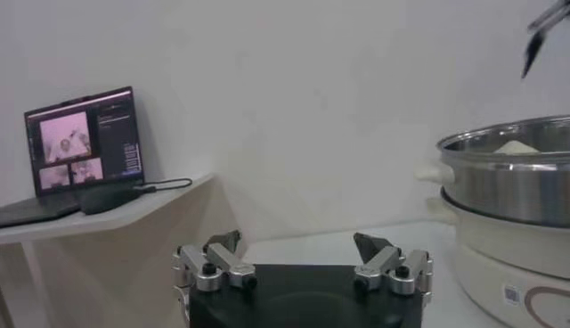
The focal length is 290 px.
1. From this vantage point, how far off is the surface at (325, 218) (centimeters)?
74.1 cm
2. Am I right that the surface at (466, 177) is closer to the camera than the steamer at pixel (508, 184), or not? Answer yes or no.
no
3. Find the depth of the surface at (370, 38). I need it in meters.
0.663 m
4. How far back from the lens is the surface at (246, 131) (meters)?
0.750 m
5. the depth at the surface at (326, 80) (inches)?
27.4 in
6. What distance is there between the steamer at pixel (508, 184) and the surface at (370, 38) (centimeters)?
47.0 cm
